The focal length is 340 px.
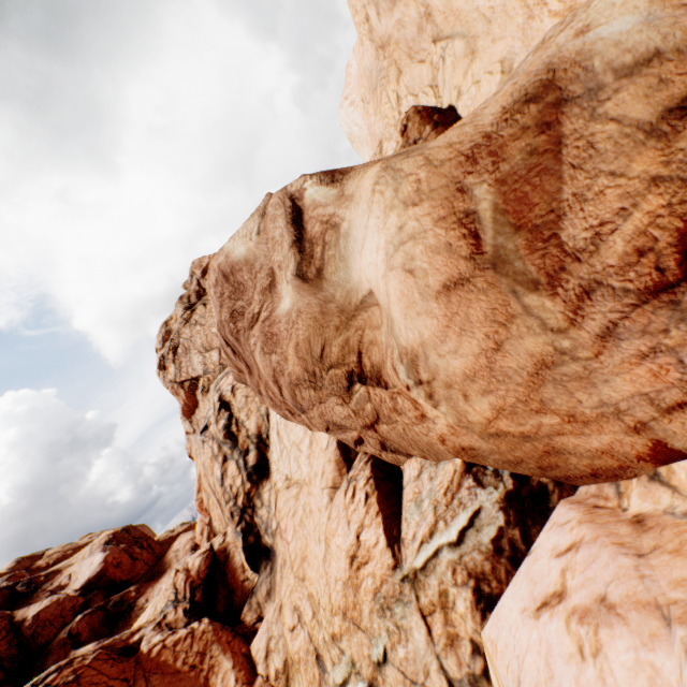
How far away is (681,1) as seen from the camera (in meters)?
4.64

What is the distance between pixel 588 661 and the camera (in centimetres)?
410

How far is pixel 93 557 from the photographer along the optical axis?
4653 cm

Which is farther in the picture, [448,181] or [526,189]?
[448,181]

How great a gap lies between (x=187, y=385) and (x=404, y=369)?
106 ft

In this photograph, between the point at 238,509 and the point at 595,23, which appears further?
the point at 238,509

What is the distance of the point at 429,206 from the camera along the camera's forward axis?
5.97 m

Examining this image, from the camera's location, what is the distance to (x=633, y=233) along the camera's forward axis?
4691mm

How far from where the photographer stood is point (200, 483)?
2792cm

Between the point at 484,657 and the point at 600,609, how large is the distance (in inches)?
118

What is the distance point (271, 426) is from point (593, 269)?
1297 centimetres

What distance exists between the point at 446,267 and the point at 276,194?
653cm

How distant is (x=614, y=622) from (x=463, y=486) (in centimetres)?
344

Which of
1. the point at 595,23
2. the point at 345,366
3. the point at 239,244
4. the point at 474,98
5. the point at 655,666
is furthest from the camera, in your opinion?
the point at 239,244

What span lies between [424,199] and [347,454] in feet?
25.0

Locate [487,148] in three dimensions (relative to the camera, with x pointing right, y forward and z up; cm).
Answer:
(246, 586, 332)

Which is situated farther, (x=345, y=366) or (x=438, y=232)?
(x=345, y=366)

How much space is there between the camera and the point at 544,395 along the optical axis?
5703 mm

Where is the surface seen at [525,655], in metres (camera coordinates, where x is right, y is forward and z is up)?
(2.66, 5.03, -4.56)

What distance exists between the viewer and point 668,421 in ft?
16.4

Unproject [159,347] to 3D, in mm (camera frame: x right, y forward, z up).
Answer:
(-20114, 37531, -410)

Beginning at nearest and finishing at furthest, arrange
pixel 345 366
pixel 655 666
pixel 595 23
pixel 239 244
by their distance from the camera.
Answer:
pixel 655 666 < pixel 595 23 < pixel 345 366 < pixel 239 244

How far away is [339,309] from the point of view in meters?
8.99
